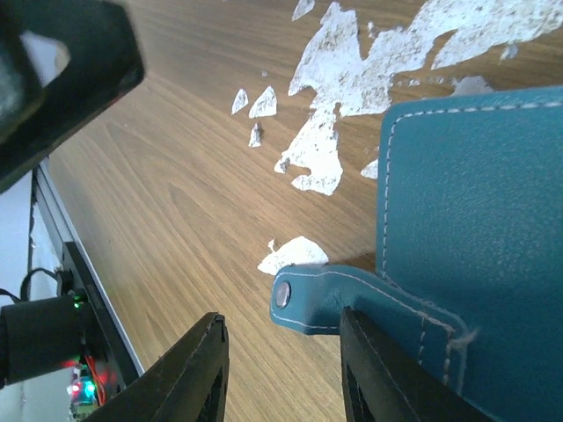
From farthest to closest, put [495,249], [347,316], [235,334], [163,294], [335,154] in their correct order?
1. [163,294]
2. [235,334]
3. [335,154]
4. [347,316]
5. [495,249]

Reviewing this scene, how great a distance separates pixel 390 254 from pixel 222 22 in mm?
137

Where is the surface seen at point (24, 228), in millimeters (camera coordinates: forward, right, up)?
(535, -406, -25)

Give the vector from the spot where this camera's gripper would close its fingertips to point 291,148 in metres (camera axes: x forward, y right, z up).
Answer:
(0.035, 0.003, 0.057)

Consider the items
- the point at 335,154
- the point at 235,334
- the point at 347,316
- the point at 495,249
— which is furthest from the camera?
the point at 235,334

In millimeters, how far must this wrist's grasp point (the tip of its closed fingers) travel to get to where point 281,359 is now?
49

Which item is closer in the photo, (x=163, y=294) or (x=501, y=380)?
(x=501, y=380)

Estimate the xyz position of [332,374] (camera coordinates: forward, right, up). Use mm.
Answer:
(119, 17, -56)

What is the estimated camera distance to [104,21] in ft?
0.22

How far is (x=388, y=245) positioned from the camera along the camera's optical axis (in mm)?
82

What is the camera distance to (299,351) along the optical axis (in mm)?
130

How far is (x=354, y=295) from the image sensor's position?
0.301ft

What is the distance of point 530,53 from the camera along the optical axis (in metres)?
0.08

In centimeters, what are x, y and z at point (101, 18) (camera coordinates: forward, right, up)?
(6.7, -3.6, 3.8)

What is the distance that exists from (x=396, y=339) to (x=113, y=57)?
0.09 m

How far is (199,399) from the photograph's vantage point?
0.245 feet

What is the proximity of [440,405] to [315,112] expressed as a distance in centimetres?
9.6

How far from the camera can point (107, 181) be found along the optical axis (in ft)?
0.93

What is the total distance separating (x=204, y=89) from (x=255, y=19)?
0.148ft

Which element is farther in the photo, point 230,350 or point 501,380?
point 230,350

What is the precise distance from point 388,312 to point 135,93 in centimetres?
22.7

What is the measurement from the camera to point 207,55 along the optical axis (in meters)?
0.17

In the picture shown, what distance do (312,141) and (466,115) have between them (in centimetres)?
6.3

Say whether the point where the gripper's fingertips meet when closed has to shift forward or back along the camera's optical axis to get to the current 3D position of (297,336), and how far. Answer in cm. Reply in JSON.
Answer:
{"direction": "forward", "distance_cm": 3.5}

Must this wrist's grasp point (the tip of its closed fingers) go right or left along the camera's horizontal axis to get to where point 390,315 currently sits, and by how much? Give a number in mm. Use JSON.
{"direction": "right", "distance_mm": 25}

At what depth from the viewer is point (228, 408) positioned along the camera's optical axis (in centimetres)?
16.6
